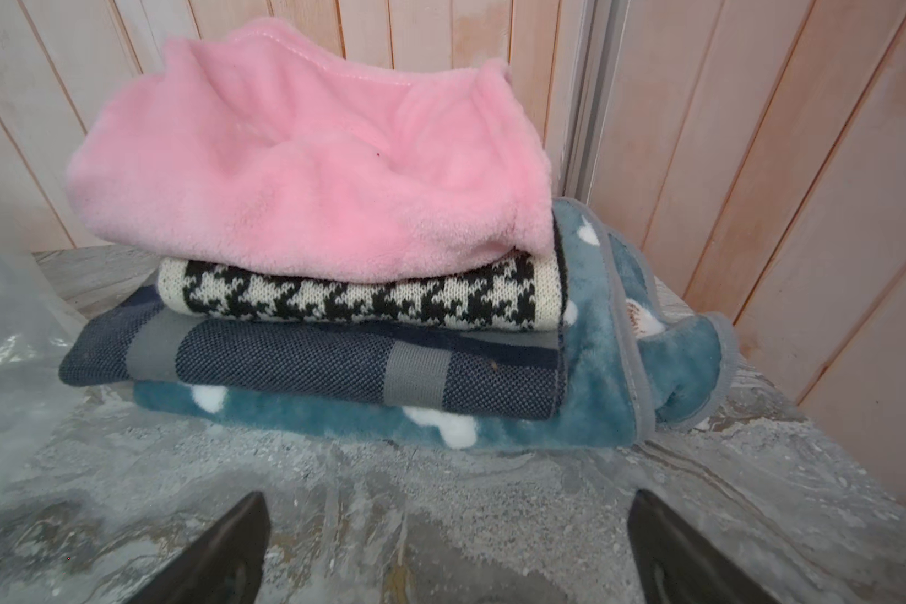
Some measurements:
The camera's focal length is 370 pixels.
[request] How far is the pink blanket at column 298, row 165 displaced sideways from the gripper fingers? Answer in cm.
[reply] It's 8.5 cm left.
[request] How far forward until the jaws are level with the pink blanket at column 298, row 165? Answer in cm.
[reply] 14.5 cm forward.
